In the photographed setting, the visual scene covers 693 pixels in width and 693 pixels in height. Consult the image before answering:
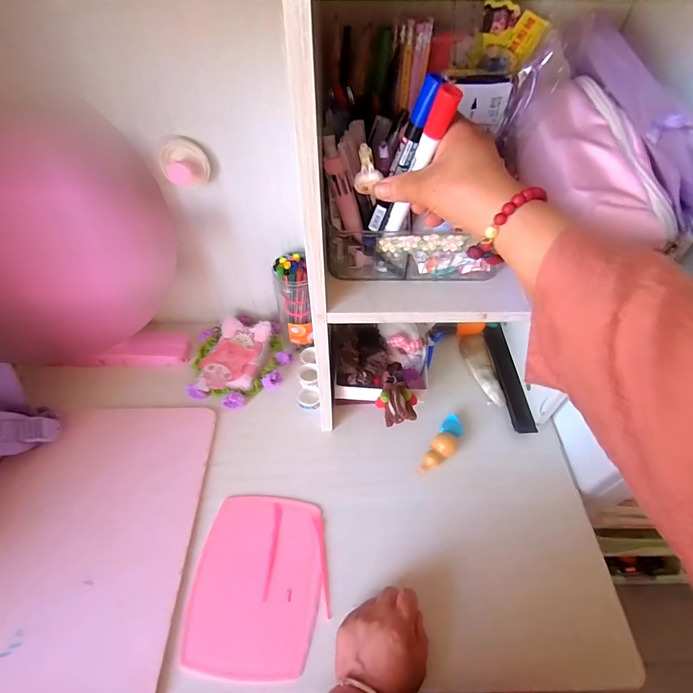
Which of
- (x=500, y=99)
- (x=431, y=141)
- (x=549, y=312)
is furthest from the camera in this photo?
(x=500, y=99)

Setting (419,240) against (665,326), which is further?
(419,240)

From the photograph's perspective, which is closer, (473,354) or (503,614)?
(503,614)

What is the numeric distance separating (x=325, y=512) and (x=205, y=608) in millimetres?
162

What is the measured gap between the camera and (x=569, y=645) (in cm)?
41.4

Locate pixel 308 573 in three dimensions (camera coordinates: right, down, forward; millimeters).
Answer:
(-43, 262, 457)

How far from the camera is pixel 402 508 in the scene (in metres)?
0.508

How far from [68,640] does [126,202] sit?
2.057 ft

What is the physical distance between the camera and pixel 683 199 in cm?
29.0

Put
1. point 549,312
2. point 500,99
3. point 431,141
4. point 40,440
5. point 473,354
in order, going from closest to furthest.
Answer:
point 549,312 → point 431,141 → point 500,99 → point 40,440 → point 473,354

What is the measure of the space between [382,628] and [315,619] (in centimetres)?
9.0

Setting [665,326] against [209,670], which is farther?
[209,670]

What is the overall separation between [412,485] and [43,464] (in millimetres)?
459

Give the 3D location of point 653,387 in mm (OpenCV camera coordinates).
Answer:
(157, 21, 202)

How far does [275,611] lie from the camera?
434 millimetres

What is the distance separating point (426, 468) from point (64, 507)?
1.440 feet

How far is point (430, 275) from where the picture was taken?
408 mm

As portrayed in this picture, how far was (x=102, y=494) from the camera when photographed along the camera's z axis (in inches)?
18.62

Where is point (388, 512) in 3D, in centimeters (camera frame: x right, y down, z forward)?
(5.3, 21.2, 50.5)

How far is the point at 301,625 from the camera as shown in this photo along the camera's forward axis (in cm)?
42.7

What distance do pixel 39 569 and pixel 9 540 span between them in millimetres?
46

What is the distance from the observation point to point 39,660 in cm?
39.5

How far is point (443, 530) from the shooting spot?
1.609ft
